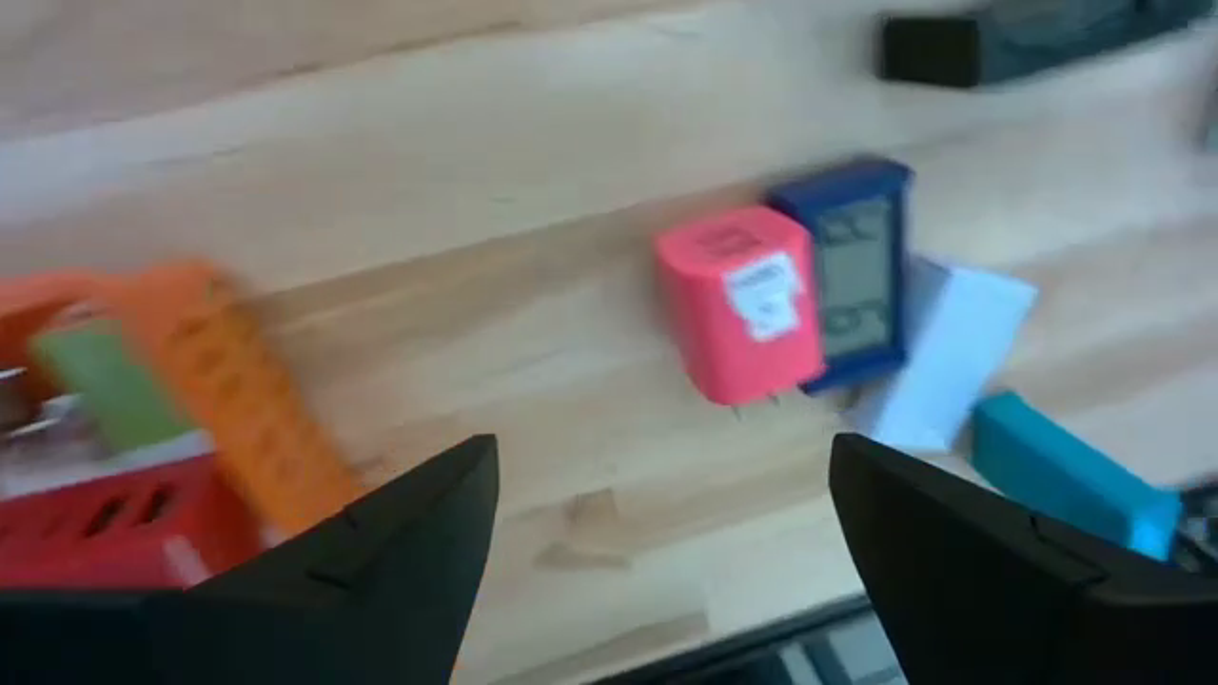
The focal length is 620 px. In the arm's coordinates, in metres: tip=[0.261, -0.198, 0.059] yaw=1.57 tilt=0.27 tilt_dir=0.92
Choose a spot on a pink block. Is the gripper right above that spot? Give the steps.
Pink block: pixel (739, 305)
Spot straight below the gripper: (599, 302)
Error right in the picture ≈ 0.027 m
Error up in the picture ≈ 0.010 m
Picture right, in the arm's axes = (cos(yaw), sin(yaw)) = (cos(1.57), sin(1.57)) = (0.001, 1.000)
Picture up, in the arm's axes = (-sin(yaw), cos(yaw)) = (-1.000, 0.001)
Move = error right · picture right + error up · picture up = 0.027 · (0.001, 1.000) + 0.010 · (-1.000, 0.001) = (-0.010, 0.027) m
Target = tip + move = (0.261, -0.198) + (-0.010, 0.027) = (0.251, -0.171) m
Distance to move = √((-0.010)² + 0.027²) = 0.029 m
Lined up (within 0.02 m)? 0.029 ≥ 0.02, so no
